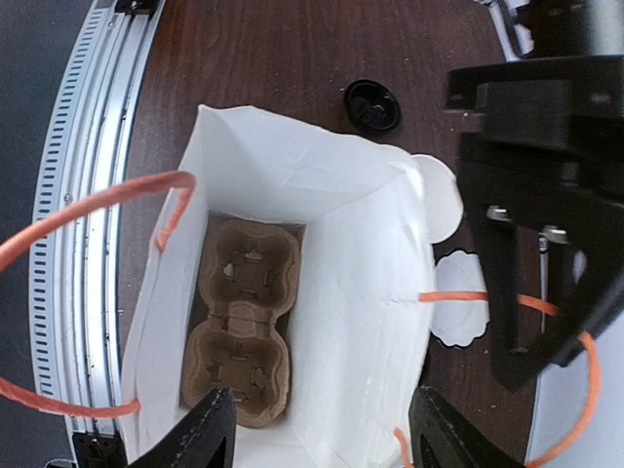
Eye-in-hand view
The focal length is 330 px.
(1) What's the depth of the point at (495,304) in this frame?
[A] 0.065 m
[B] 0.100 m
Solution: [B]
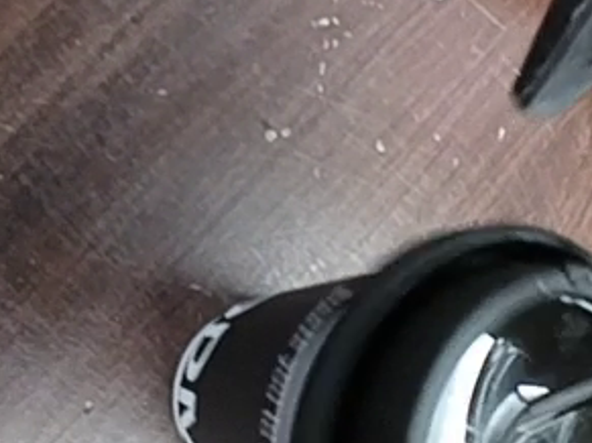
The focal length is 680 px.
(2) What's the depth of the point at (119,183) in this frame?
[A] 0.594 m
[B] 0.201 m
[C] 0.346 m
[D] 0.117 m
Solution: [B]
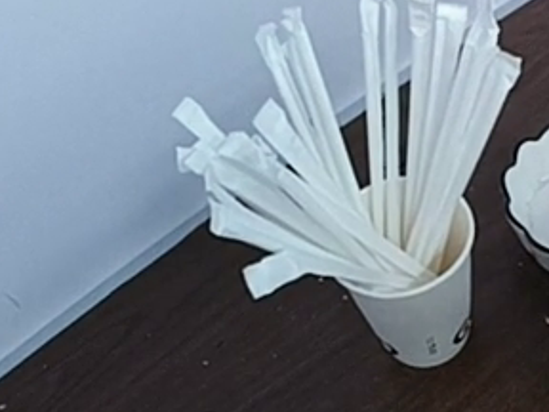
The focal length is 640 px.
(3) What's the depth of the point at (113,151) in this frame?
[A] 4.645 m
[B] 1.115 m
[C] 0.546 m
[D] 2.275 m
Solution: [C]
